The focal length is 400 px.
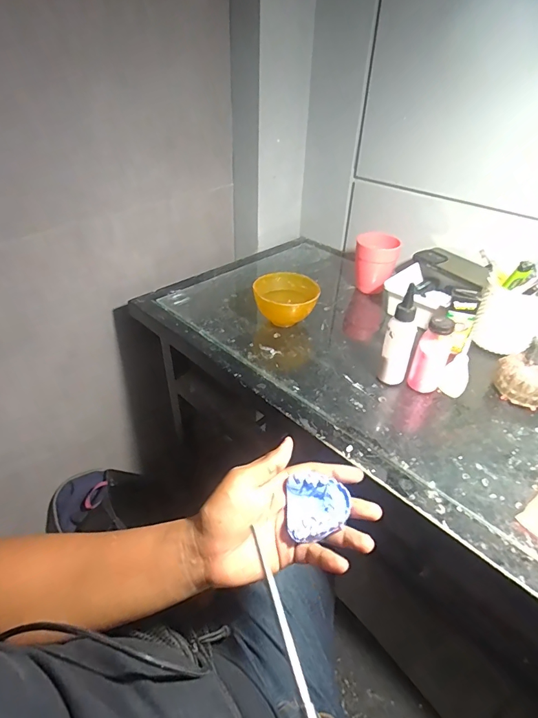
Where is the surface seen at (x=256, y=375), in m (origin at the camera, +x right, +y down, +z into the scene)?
(-0.018, 0.024, 0.582)

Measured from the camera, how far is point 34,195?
59.4 cm

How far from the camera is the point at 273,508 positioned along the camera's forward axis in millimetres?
375

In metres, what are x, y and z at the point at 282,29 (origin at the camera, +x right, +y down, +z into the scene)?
(0.025, -0.612, 0.739)

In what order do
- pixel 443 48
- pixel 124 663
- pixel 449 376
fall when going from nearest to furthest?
pixel 124 663 < pixel 449 376 < pixel 443 48

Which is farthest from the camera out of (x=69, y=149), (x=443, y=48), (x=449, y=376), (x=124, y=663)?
(x=443, y=48)

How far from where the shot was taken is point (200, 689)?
1.018 feet

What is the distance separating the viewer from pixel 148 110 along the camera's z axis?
0.680 m

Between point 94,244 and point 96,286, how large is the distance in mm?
76

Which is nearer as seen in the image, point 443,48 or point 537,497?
point 537,497

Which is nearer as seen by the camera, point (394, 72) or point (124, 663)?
point (124, 663)

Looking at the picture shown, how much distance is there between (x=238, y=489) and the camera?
0.351 meters

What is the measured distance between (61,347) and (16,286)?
0.142 metres

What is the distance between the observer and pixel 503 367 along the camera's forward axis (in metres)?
0.546

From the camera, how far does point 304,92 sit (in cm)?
84.5

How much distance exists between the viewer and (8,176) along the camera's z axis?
1.795ft

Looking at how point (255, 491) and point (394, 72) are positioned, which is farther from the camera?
point (394, 72)

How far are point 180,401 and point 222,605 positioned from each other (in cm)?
35.6

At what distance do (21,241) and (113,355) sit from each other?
0.909ft

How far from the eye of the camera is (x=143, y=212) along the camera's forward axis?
2.507 feet

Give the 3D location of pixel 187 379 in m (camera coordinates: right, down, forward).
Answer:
(-0.152, 0.038, 0.738)

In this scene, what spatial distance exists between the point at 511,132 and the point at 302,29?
44.8 cm

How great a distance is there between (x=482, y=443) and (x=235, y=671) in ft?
1.223
